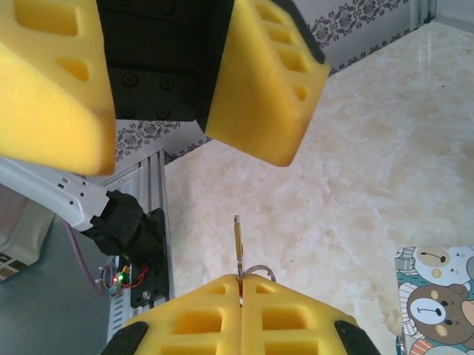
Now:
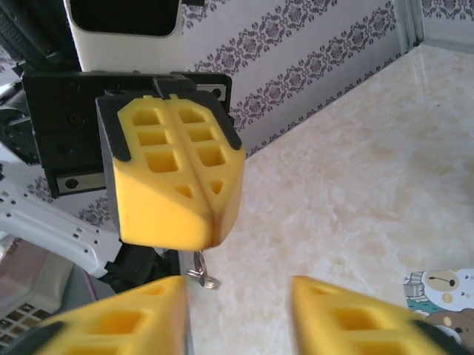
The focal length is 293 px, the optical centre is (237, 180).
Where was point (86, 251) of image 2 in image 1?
[71, 202]
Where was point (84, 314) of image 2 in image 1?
on the gripper
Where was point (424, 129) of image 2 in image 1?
[426, 109]
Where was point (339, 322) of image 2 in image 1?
on the gripper
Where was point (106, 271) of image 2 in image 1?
[91, 225]
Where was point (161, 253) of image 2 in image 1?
[146, 212]
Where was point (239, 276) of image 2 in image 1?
[226, 240]
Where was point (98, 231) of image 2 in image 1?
[84, 184]
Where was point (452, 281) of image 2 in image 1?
[443, 257]
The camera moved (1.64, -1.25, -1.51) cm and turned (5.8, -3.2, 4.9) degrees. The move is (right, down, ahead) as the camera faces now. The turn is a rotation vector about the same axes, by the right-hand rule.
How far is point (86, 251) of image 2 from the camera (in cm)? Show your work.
In image 1: (71, 202)
Lens distortion: small
Corrected for the turn = (71, 202) rotated by (-5.8, 3.2, -4.9) degrees = (93, 244)
Disparity in x = 93 − 86 = 7 px, too small to triangulate
Depth by eye ≈ 43.1 cm
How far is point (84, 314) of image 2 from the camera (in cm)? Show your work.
In image 1: it moves with the camera, so can't triangulate
Depth by eye ≈ 6.7 cm
